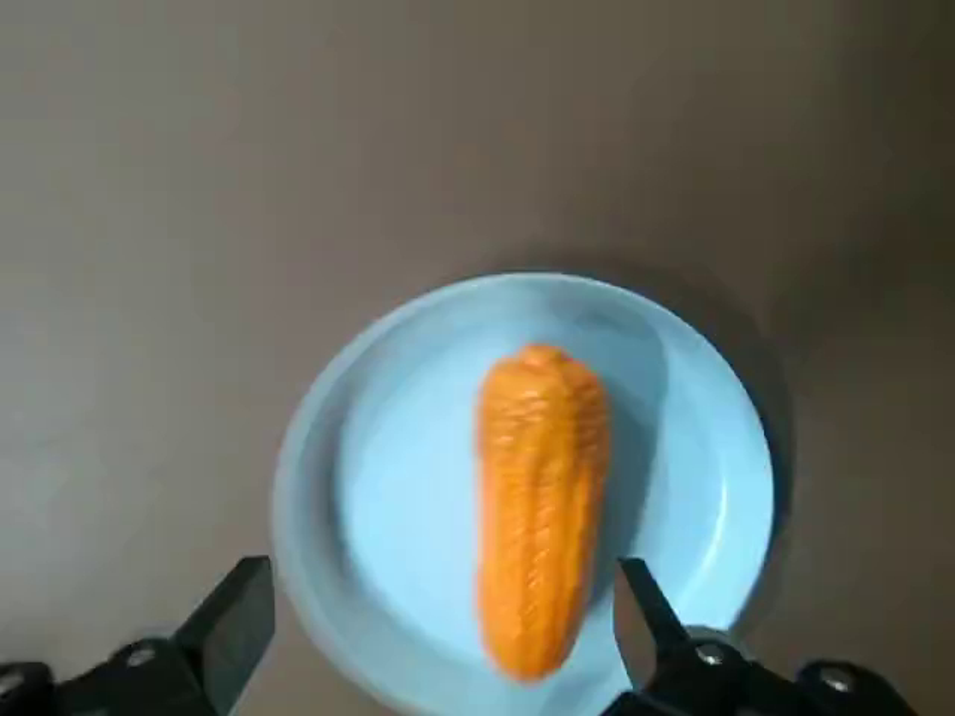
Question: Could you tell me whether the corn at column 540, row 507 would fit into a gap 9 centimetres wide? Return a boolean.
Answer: True

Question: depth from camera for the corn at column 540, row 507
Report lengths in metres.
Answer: 0.178 metres.

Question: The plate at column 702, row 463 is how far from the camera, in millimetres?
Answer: 218 millimetres.

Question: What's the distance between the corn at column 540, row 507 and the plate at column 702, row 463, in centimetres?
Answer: 7.7 centimetres.

